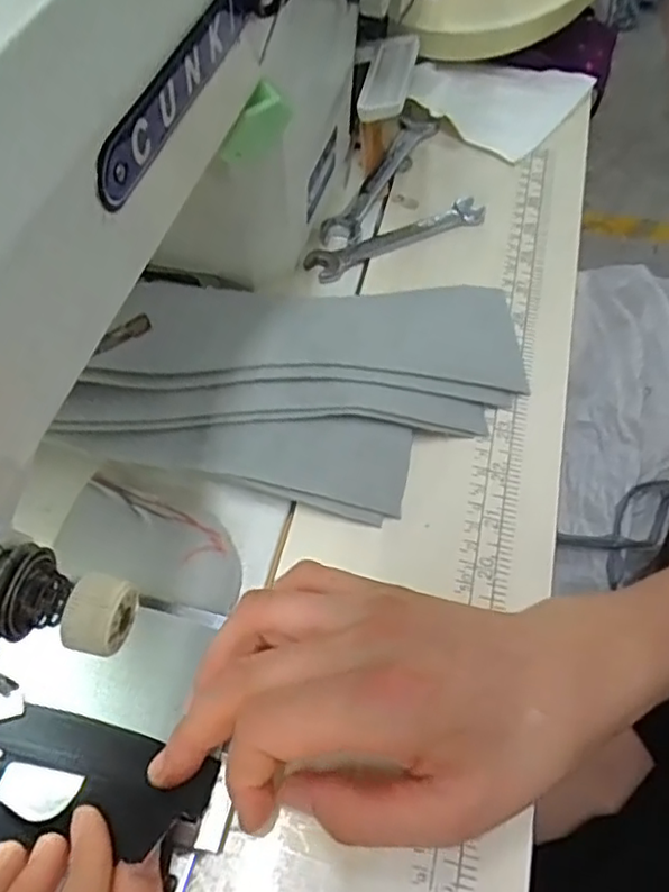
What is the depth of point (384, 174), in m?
0.45
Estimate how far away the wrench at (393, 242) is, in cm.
42.5
